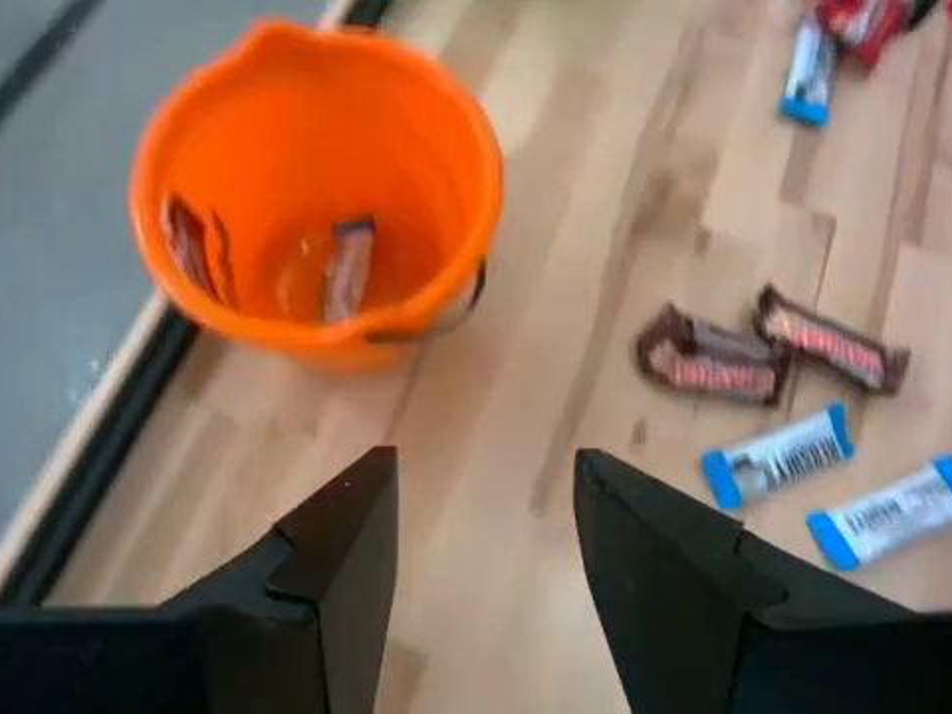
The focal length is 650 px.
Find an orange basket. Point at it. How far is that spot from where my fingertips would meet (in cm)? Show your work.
Where the fingertips would meet: at (489, 475), depth ≈ 11.0 cm
Orange basket: at (320, 131), depth ≈ 35.9 cm
Ahead = object depth - fingertip depth = 35.9 - 11.0 = 24.9 cm
Right of the fingertips ≈ -7.2 cm
Down from the fingertips ≈ -14.8 cm
Distance = √(ahead² + right² + down²) = √(24.9² + (-7.2)² + (-14.8)²) = 29.8 cm
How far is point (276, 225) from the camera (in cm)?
39.8
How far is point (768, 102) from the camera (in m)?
0.469
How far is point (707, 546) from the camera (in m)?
0.071
